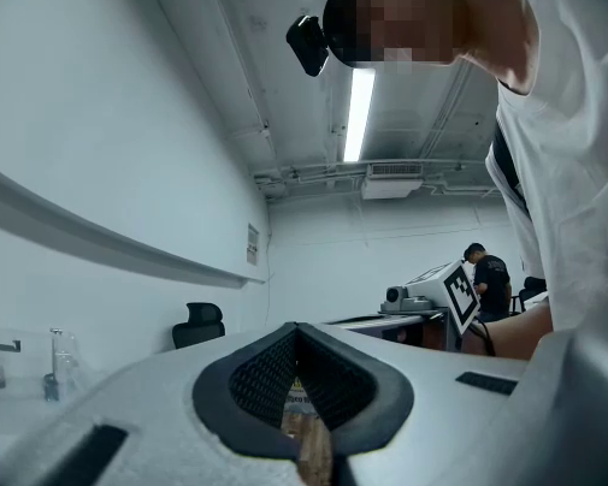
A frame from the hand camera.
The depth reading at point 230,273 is 1.81 metres.
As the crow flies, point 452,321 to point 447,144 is 3.54 metres.
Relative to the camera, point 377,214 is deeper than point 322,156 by 0.46 metres.
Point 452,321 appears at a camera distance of 0.16 metres.
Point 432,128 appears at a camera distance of 2.10 metres.
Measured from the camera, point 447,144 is 2.38 metres away.
